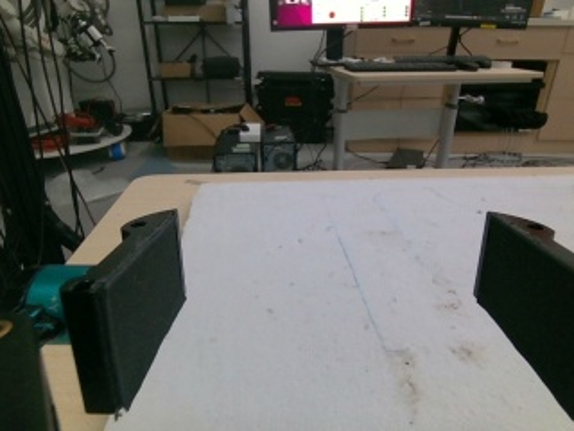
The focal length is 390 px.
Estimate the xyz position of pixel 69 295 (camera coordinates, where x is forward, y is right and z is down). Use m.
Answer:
(0.064, -0.036, 0.013)

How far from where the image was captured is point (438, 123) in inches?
78.90

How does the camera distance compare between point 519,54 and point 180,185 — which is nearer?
point 180,185

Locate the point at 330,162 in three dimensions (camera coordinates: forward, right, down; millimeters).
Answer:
(2572, 291, -349)

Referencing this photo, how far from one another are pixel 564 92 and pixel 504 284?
3.09m

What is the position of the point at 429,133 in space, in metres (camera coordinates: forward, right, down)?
(2.022, 0.746, -0.427)

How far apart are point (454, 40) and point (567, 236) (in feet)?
6.11

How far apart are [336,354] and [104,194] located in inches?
81.40

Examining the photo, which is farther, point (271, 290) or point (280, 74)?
point (280, 74)

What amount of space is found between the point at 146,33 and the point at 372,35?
1.52 metres

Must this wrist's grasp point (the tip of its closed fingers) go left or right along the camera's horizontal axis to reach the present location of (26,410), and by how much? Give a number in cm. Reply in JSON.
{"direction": "left", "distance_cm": 4.2}

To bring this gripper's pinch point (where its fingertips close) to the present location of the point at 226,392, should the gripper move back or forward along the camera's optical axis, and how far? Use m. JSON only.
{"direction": "forward", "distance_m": 0.076}

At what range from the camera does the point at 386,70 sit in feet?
4.83

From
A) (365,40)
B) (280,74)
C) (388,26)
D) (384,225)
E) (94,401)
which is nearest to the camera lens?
(94,401)

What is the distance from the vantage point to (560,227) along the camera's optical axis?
33.9 centimetres

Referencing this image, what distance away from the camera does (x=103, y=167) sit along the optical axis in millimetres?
2382

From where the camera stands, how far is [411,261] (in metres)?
0.29

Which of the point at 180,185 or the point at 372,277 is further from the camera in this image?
the point at 180,185

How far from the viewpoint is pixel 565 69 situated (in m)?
2.44

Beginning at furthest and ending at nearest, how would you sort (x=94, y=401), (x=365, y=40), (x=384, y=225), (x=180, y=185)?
(x=365, y=40), (x=180, y=185), (x=384, y=225), (x=94, y=401)

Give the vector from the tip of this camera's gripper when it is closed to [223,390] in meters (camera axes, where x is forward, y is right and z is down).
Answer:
(0.077, -0.042, 0.078)

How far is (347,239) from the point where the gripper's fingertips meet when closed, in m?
0.21

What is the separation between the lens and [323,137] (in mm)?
2851

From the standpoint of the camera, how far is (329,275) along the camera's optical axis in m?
0.28

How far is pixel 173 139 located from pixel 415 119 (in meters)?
1.45

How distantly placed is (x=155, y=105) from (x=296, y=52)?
3.717 ft

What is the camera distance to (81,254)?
0.32 meters
